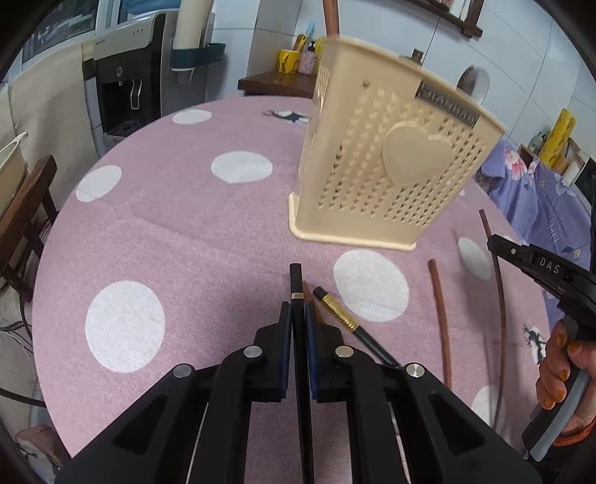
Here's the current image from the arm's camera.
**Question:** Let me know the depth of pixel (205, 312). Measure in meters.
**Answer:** Roughly 0.139 m from the viewpoint.

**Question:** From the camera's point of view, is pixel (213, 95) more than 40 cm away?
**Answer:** Yes.

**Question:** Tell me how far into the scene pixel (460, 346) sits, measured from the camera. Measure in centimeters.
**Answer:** Roughly 15.7 cm.

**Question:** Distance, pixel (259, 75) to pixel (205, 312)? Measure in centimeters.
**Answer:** Around 82.7 cm, point to point.

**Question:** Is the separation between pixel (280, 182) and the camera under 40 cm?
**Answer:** Yes.

